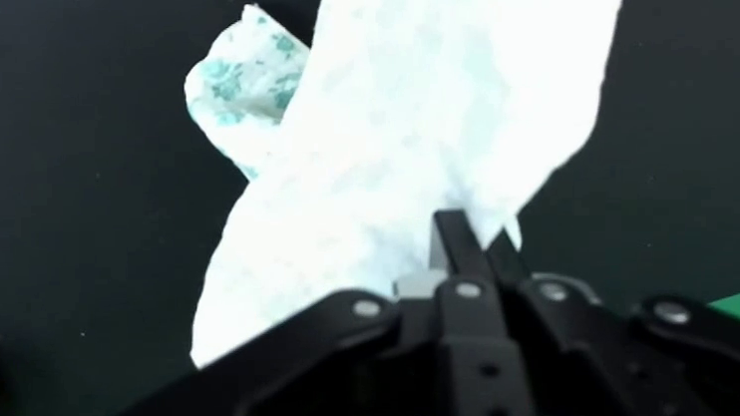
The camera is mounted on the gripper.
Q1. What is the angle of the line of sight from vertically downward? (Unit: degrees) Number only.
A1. 38

